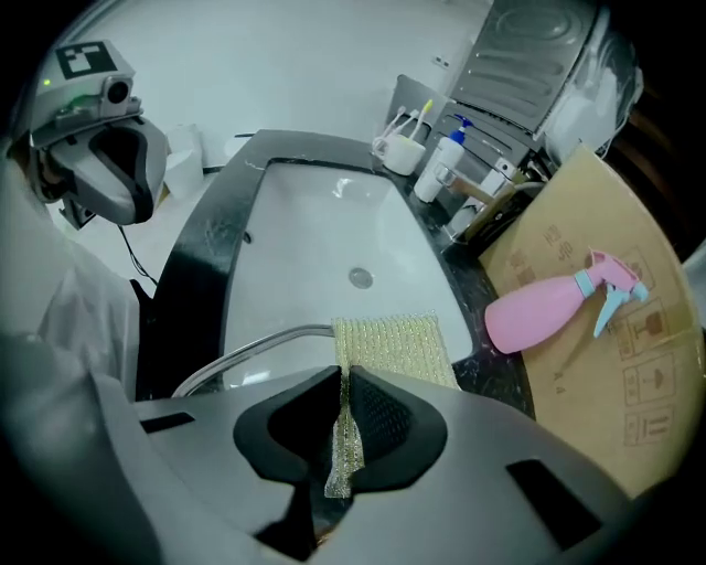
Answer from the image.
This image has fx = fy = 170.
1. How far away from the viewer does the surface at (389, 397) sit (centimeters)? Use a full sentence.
The surface at (389, 397) sits 7.0 cm from the camera.
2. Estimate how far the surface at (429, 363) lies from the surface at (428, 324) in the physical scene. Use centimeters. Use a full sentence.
Going straight from the surface at (428, 324) to the surface at (429, 363) covers 3.4 cm.
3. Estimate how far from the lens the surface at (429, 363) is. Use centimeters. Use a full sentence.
From the lens, the surface at (429, 363) is about 12.3 cm away.
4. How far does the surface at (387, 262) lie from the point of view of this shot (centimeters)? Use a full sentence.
From where the picture was taken, the surface at (387, 262) is about 26.6 cm away.
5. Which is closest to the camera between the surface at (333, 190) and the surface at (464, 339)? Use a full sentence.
Depth-wise, of the surface at (333, 190) and the surface at (464, 339), the nearer is the surface at (464, 339).
